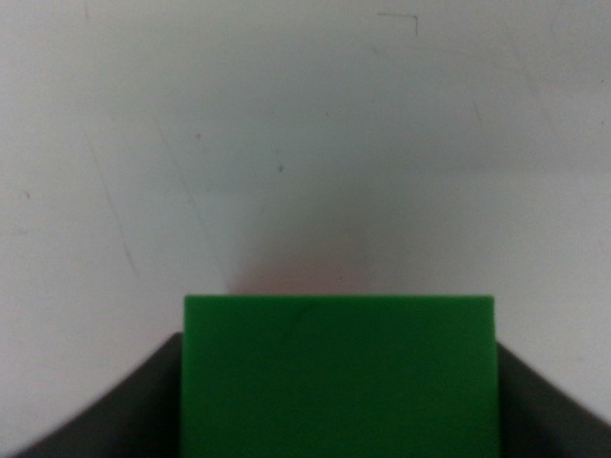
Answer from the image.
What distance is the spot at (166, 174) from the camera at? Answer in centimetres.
18.6 centimetres

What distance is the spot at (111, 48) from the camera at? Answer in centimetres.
19.1 centimetres

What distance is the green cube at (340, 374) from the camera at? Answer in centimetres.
9.9 centimetres

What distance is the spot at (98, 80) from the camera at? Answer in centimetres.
18.8 centimetres

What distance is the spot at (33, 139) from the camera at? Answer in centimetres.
18.1 centimetres

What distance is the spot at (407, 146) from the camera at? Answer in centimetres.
19.9 centimetres

